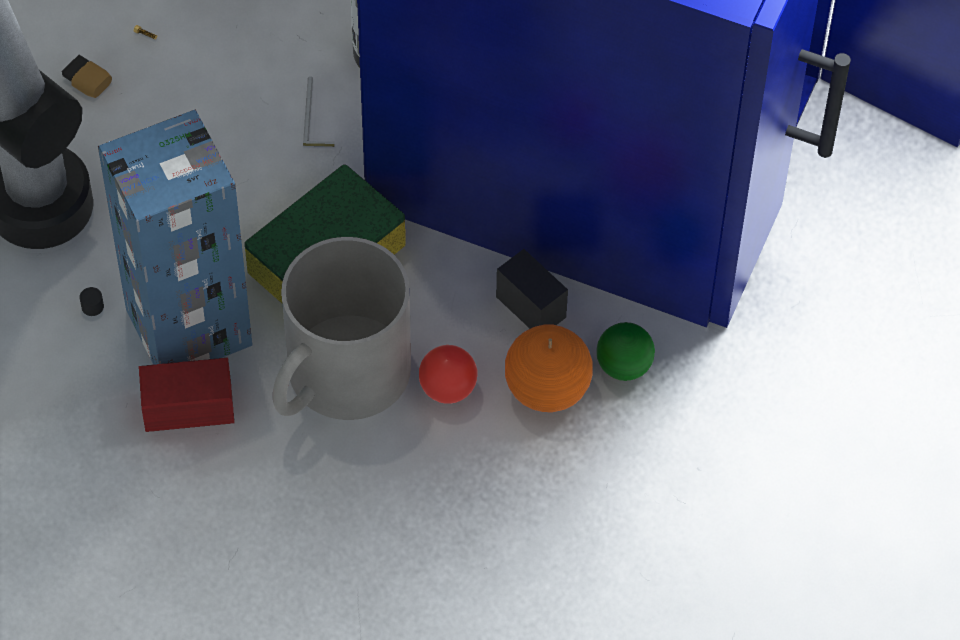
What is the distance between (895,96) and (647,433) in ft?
1.145

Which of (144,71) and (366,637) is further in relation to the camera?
(144,71)

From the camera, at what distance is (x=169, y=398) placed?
207.9cm

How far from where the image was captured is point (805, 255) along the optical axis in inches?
86.36

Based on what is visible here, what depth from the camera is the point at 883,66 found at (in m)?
2.221

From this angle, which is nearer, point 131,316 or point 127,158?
point 127,158

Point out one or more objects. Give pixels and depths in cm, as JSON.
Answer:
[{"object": "box", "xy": [177, 241], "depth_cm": 199.1}, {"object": "mug", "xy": [344, 308], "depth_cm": 214.7}]

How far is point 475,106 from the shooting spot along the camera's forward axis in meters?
2.047

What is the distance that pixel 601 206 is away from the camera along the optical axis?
2085mm

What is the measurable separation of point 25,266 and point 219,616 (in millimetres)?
332

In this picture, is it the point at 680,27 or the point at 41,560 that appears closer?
the point at 680,27

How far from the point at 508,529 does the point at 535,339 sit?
0.452 feet

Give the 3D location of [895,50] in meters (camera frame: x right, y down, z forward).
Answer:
(0.315, -0.204, 2.198)

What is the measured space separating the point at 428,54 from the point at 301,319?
23.3 centimetres

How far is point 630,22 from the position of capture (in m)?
1.898

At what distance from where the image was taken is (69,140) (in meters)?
2.114

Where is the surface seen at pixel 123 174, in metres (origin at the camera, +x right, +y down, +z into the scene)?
(-0.242, -0.099, 1.969)

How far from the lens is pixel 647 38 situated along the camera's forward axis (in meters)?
1.904
